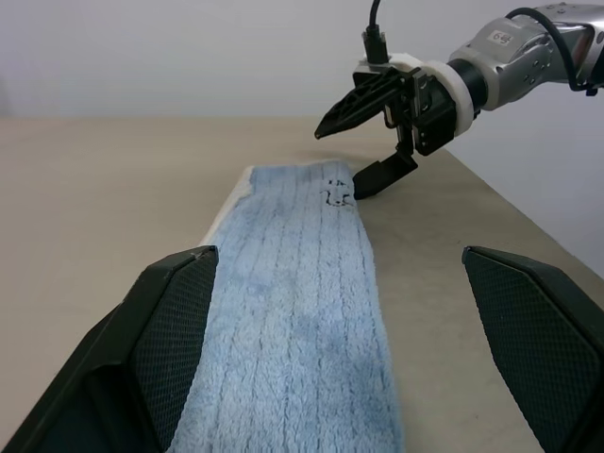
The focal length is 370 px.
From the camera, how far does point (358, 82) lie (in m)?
0.323

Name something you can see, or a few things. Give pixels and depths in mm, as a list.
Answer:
- towel (293,311): 184 mm

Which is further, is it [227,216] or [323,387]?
[227,216]

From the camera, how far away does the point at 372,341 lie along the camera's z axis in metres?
0.166

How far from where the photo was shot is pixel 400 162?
31.7 centimetres

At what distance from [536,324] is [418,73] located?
0.234 metres

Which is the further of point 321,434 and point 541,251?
point 541,251

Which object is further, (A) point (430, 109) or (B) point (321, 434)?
(A) point (430, 109)

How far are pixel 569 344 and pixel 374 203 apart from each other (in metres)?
0.239

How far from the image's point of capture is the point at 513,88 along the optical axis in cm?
27.2

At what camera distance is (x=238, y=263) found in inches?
8.65

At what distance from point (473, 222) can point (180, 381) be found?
0.819 feet

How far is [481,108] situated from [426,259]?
5.48 inches

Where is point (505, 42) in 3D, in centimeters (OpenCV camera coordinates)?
(14.7, -13.4, 26.5)

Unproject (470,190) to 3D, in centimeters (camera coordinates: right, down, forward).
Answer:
(14.5, -3.3, 31.9)

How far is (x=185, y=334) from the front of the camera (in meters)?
0.078

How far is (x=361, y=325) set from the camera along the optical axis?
0.573 ft

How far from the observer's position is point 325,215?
0.887 ft
